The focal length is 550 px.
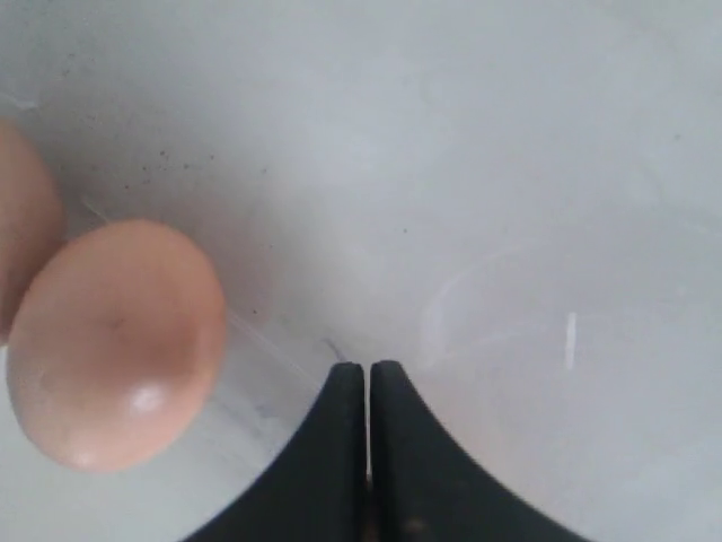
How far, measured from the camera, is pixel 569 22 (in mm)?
106

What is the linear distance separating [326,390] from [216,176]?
61mm

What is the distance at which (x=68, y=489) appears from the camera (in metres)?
0.194

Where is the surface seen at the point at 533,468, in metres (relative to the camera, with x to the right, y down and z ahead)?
(0.045, 0.057, 0.146)

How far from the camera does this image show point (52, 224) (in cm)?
12.4

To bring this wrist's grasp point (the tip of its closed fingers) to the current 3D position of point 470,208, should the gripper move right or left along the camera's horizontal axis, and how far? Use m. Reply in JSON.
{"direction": "right", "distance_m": 0.023}

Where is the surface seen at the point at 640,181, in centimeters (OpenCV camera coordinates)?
(5.7, -1.4, 11.4)

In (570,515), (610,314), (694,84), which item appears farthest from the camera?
(570,515)

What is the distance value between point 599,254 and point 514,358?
1.27 inches

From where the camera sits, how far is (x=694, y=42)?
0.103m

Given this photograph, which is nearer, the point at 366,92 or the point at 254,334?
the point at 366,92

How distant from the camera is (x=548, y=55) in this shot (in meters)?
0.109

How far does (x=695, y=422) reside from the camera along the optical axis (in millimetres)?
132

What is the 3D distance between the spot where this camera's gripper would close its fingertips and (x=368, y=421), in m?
0.012

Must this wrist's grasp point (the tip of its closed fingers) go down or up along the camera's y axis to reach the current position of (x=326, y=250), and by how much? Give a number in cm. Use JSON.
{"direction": "up", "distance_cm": 3.3}

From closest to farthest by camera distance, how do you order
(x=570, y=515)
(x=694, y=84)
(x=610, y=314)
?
(x=694, y=84) → (x=610, y=314) → (x=570, y=515)

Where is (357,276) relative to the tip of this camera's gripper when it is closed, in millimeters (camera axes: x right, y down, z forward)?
(-2, -27, 16)

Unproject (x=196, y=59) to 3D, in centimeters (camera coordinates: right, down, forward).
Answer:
(-3.6, -4.2, 12.5)

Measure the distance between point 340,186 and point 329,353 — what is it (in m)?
0.046

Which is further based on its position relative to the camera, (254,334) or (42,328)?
(254,334)

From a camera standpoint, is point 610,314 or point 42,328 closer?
point 42,328

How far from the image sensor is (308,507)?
67mm

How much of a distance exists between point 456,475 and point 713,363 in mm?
83

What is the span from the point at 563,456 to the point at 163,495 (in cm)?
12.6

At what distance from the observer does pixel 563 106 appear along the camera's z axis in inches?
4.39

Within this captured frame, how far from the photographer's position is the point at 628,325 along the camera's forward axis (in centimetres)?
12.6
